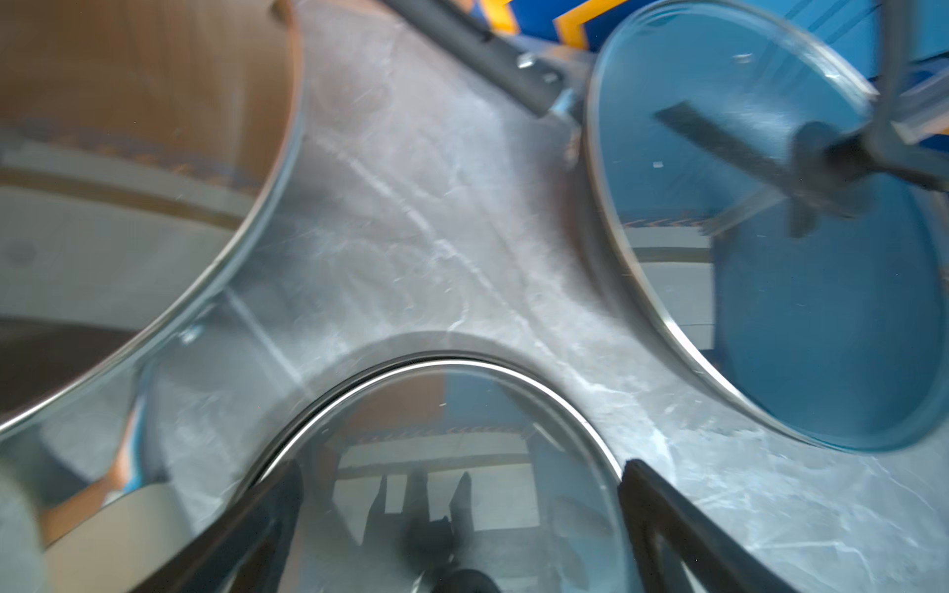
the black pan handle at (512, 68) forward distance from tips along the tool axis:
0.163 m.
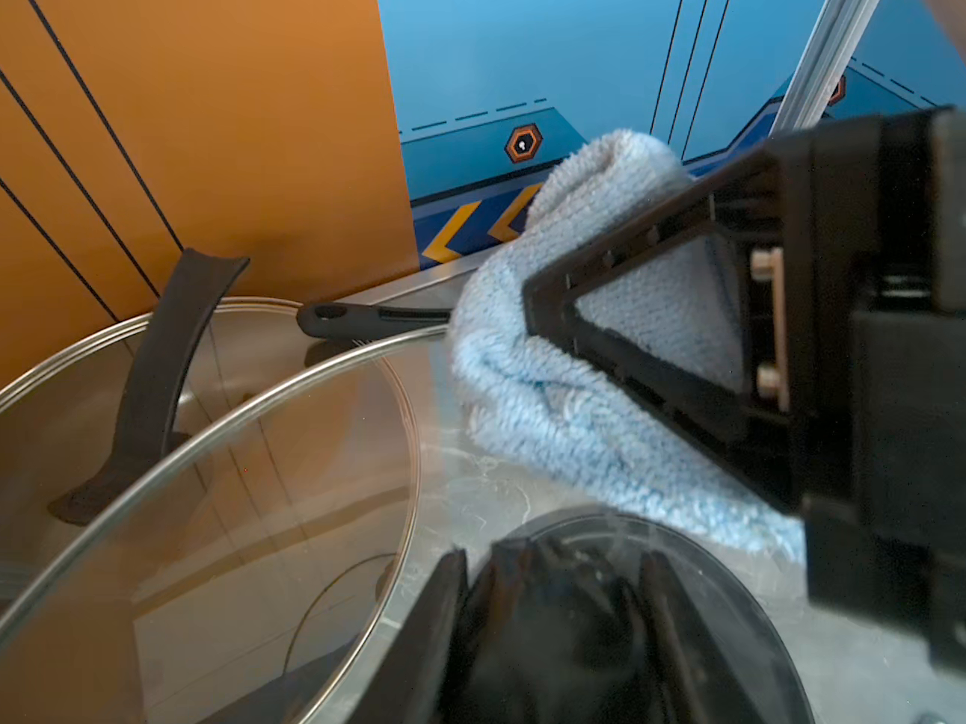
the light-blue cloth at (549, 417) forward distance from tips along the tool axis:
0.041 m.
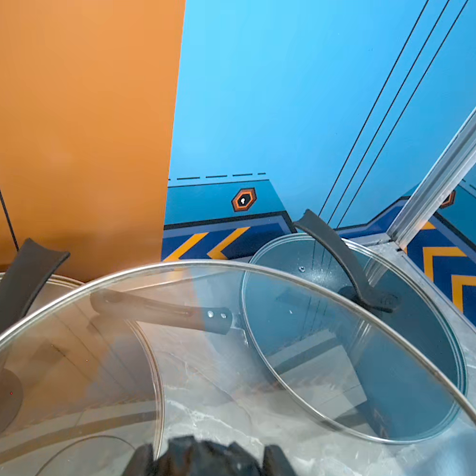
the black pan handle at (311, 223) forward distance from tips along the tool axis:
0.333 m.
